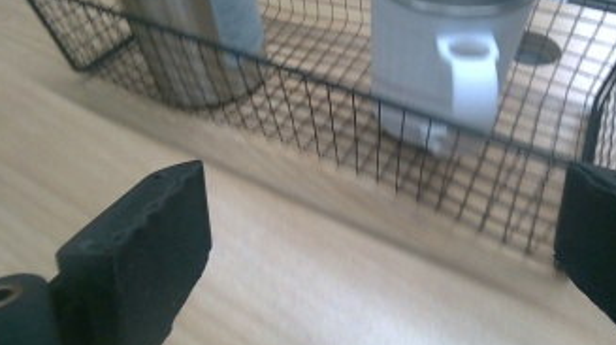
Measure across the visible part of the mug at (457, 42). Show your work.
True size ≈ 7.6 cm
Edges: (372, 13), (511, 61)
Size in the image = √((511 - 372)² + (61 - 13)²) = 147 px
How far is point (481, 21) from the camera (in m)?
0.182
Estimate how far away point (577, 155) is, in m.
0.258
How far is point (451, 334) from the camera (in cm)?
19.1
